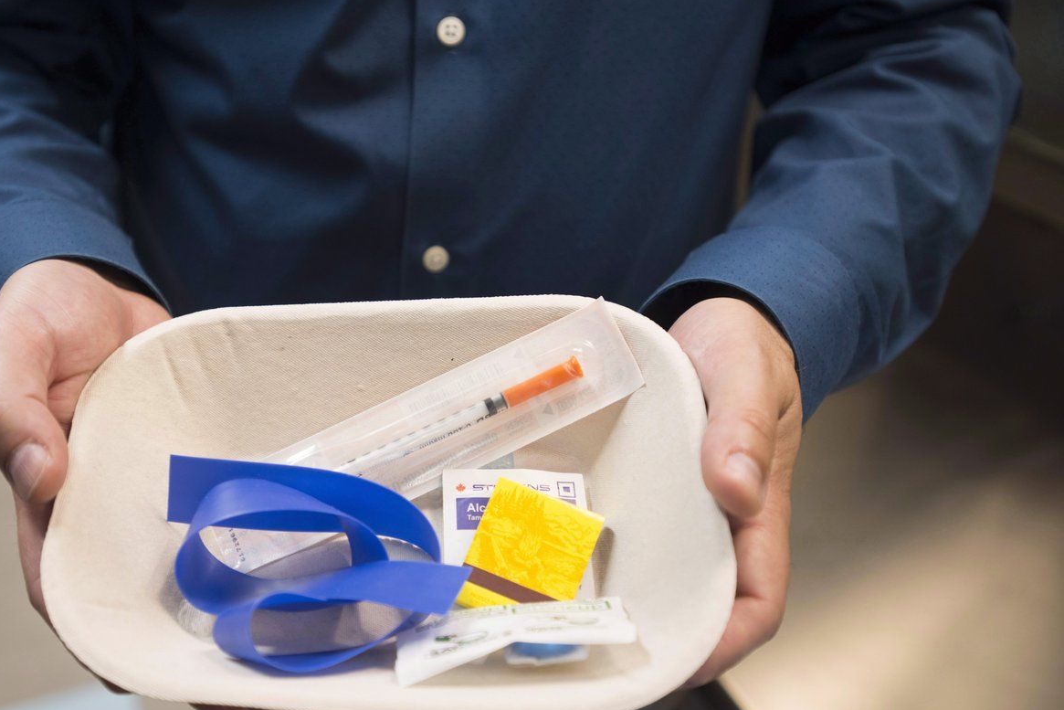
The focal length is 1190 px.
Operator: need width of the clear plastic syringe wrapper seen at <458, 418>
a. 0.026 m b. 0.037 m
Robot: b. 0.037 m
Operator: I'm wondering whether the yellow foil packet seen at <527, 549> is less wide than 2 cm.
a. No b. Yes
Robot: a. No
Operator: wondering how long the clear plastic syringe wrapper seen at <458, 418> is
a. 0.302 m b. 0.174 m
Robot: b. 0.174 m
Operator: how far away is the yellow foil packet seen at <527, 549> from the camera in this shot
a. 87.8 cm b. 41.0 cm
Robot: b. 41.0 cm
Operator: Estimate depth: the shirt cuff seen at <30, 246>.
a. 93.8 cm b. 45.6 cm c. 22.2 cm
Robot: b. 45.6 cm
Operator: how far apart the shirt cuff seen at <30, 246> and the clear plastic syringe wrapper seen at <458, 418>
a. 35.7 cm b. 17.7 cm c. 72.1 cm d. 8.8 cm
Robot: b. 17.7 cm
